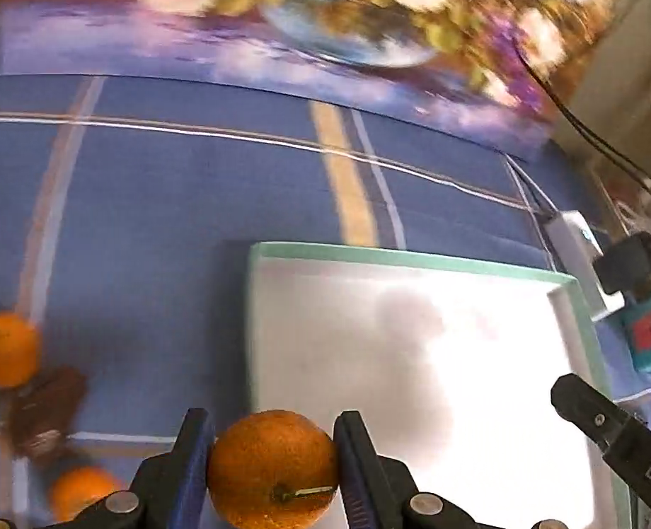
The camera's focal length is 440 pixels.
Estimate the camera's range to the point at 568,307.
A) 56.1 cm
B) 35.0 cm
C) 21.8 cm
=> B) 35.0 cm
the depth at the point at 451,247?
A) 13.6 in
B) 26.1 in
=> A) 13.6 in
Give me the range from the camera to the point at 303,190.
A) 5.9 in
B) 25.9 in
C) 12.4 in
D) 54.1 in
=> C) 12.4 in
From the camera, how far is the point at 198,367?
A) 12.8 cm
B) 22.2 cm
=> B) 22.2 cm
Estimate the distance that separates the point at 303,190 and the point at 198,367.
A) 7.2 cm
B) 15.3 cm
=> B) 15.3 cm
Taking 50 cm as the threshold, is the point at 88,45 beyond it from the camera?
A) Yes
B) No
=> B) No
